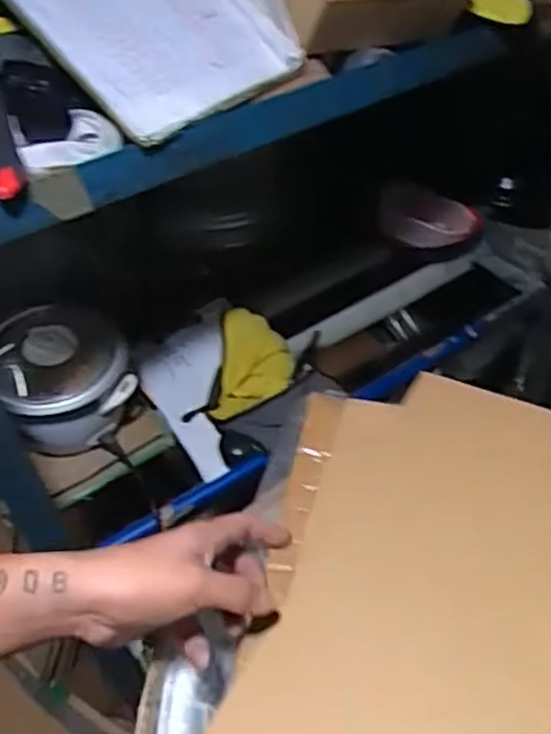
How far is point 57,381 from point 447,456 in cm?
63.3

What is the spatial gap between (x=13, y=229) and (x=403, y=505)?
416mm

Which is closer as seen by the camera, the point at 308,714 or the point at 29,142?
the point at 308,714

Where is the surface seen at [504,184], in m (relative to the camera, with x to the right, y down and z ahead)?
(0.519, -0.414, 1.575)

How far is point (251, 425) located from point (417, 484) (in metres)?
0.551

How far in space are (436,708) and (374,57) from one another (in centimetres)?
65.5

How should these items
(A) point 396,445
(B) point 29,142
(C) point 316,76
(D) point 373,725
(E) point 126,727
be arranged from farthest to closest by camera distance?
(E) point 126,727 → (C) point 316,76 → (B) point 29,142 → (A) point 396,445 → (D) point 373,725

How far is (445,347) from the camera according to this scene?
127.5 cm

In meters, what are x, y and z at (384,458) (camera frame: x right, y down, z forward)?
(0.093, 0.078, 0.602)

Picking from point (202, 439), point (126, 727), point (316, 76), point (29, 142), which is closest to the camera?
point (29, 142)

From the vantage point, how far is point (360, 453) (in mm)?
609

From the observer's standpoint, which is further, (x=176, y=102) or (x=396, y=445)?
(x=176, y=102)

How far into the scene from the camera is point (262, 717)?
541 mm

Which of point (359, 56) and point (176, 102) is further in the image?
point (359, 56)

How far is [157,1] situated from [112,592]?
0.593m

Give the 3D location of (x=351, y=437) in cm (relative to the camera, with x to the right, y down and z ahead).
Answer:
(6.7, 6.2, 61.8)

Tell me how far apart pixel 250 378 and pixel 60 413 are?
0.307 metres

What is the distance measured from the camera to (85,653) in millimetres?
1634

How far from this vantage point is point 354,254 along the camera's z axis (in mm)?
1579

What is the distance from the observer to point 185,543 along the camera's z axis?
472mm

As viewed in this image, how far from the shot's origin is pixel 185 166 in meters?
0.695

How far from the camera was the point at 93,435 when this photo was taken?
42.83 inches

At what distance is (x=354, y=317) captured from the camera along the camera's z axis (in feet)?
4.430
